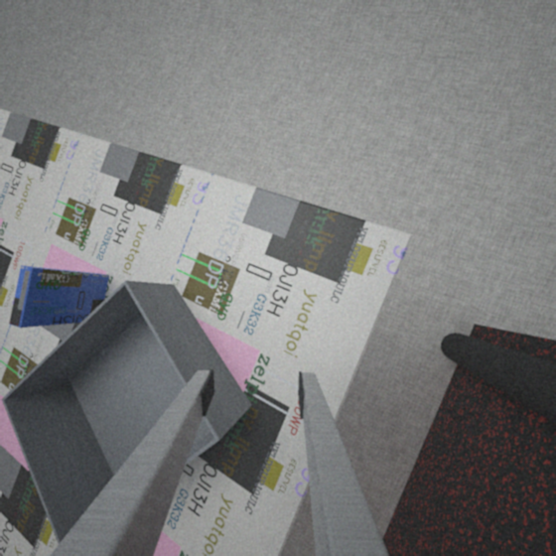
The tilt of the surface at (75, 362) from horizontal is 90 degrees.
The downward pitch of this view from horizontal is 74 degrees.
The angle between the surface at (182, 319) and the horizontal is 90 degrees.
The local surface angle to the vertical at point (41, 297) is 0 degrees.
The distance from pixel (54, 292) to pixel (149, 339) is 9cm.
